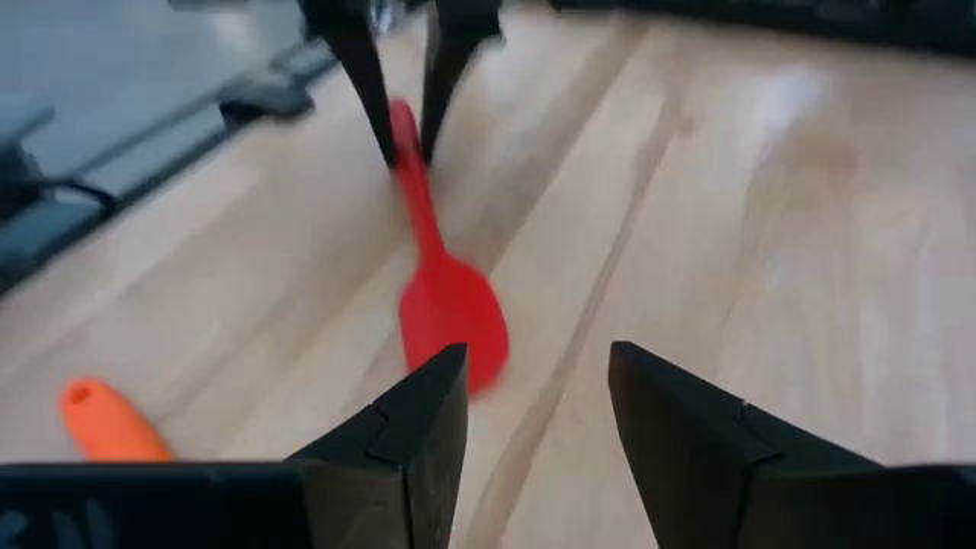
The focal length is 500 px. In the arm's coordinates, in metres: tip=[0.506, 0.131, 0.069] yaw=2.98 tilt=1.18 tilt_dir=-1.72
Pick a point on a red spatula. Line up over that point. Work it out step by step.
Red spatula: pixel (449, 304)
Going straight down, the gripper lands at: (531, 484)
Offset right in the image: about -0.028 m
Offset up in the image: about 0.066 m
Image right, in the arm's axes = (cos(yaw), sin(yaw)) = (cos(2.98), sin(2.98)) = (-0.987, 0.161)
Image up, in the arm's axes = (-sin(yaw), cos(yaw)) = (-0.161, -0.987)
Move = offset right * image right + offset up * image up = -0.028 * (-0.987, 0.161) + 0.066 * (-0.161, -0.987) = (0.017, -0.070) m
New position = tip + move = (0.506, 0.131) + (0.017, -0.070) = (0.523, 0.061) m
Length of the move = sqrt(0.017^2 + (-0.070)^2) = 0.072 m
Lined up before moving (within 0.02 m)? 0.072 >= 0.02, so no
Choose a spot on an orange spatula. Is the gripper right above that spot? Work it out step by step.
Orange spatula: pixel (116, 436)
Going straight down, the gripper lands at: (531, 484)
Offset right in the image: about -0.133 m
Offset up in the image: about 0.013 m
Image right, in the arm's axes = (cos(yaw), sin(yaw)) = (cos(2.98), sin(2.98)) = (-0.987, 0.161)
Image up, in the arm's axes = (-sin(yaw), cos(yaw)) = (-0.161, -0.987)
Move = offset right * image right + offset up * image up = -0.133 * (-0.987, 0.161) + 0.013 * (-0.161, -0.987) = (0.129, -0.034) m
New position = tip + move = (0.506, 0.131) + (0.129, -0.034) = (0.635, 0.097) m
Length of the move = sqrt(0.129^2 + (-0.034)^2) = 0.133 m
Lined up (within 0.02 m)? 0.133 >= 0.02, so no
